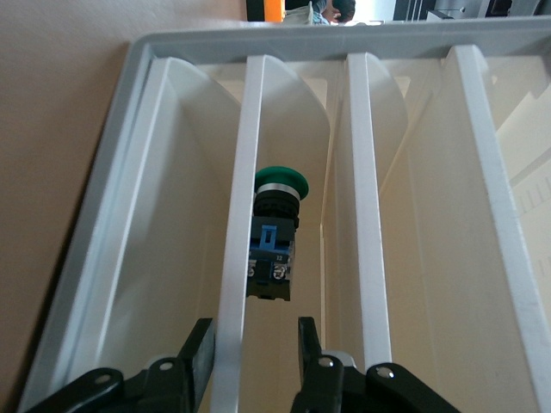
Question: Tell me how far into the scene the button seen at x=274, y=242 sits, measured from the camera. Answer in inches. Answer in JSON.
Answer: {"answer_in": 7.2}

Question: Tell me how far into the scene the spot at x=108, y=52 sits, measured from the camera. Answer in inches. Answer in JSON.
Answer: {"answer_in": 7.9}

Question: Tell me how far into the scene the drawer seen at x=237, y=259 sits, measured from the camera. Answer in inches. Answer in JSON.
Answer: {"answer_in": 6.4}

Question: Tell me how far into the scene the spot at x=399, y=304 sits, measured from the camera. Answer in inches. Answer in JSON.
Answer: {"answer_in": 11.6}

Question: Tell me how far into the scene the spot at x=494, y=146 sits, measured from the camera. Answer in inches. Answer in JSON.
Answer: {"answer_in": 7.0}

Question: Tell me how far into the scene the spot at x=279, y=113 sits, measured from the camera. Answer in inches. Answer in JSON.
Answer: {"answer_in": 10.0}

